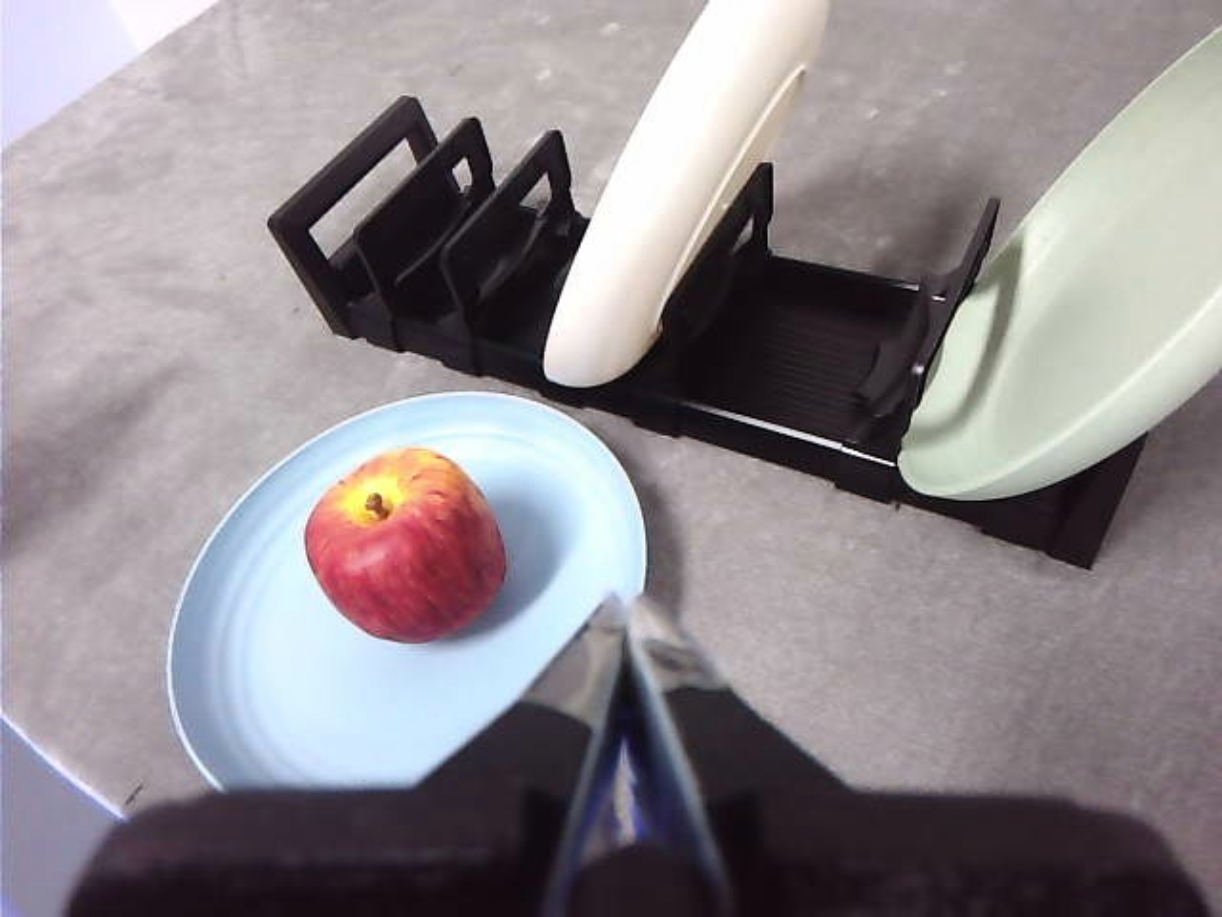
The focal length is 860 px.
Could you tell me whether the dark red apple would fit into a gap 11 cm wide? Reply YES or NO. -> YES
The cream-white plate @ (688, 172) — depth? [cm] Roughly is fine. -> about 27 cm
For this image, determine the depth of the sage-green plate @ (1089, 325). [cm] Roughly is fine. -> about 32 cm
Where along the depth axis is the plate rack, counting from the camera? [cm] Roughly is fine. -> about 41 cm
